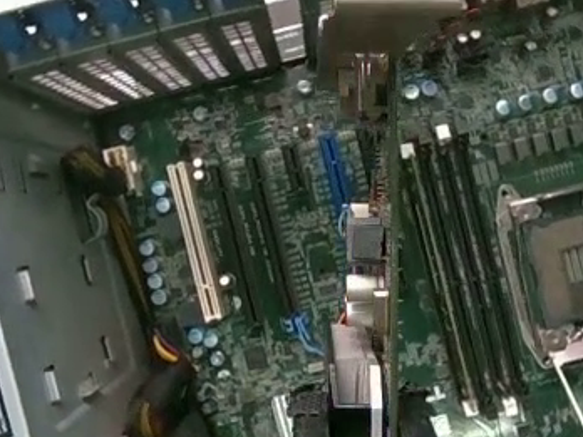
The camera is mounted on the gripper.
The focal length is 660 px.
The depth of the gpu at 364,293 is 15.1 cm.
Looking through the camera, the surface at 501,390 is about 35.0 cm away.
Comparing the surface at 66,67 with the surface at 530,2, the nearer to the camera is the surface at 66,67.
